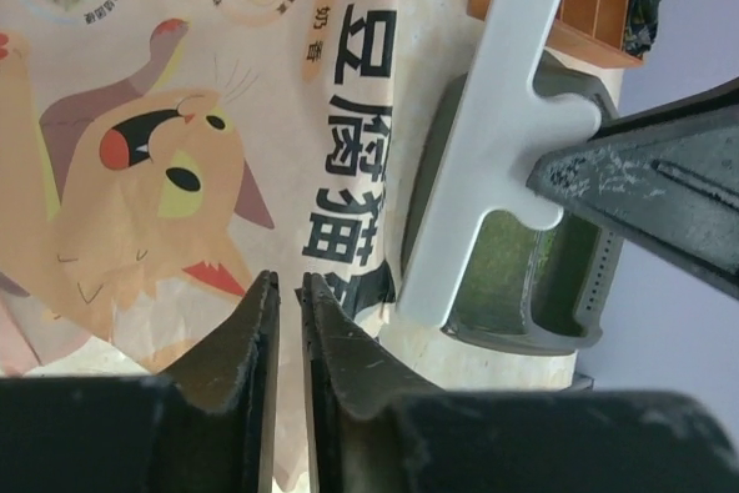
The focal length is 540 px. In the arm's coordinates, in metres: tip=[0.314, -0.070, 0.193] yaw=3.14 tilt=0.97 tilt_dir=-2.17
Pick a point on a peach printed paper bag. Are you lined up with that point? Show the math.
Peach printed paper bag: pixel (181, 54)
Going straight down, the gripper lands at: (183, 254)
Error right in the picture ≈ 0.006 m
Error up in the picture ≈ 0.073 m
Picture right, in the arm's axes = (cos(yaw), sin(yaw)) = (cos(3.14), sin(3.14)) = (-1.000, 0.002)
Picture up, in the arm's axes = (-sin(yaw), cos(yaw)) = (-0.002, -1.000)
Move = error right · picture right + error up · picture up = 0.006 · (-1.000, 0.002) + 0.073 · (-0.002, -1.000) = (-0.006, -0.073) m
New position = tip + move = (0.314, -0.070) + (-0.006, -0.073) = (0.308, -0.143) m
Distance to move = √((-0.006)² + (-0.073)²) = 0.073 m
Lined up (within 0.02 m)? 0.073 ≥ 0.02, so no
